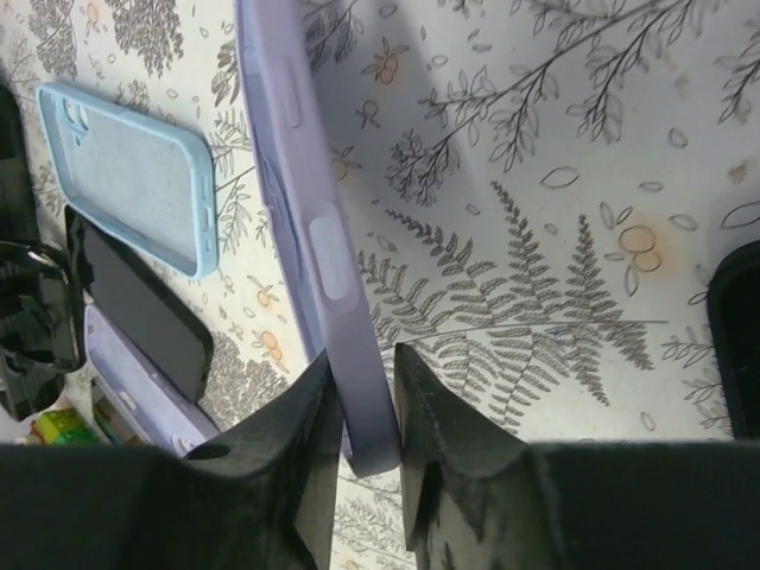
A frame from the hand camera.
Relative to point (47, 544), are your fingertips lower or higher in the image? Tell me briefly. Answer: In the image, the fingertips appear higher than point (47, 544).
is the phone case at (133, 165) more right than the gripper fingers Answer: no
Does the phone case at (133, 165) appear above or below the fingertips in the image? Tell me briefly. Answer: The phone case at (133, 165) appears above the fingertips in the image.
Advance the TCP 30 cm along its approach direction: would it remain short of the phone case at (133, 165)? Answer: no
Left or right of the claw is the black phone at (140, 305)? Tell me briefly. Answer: Left for the black phone at (140, 305).
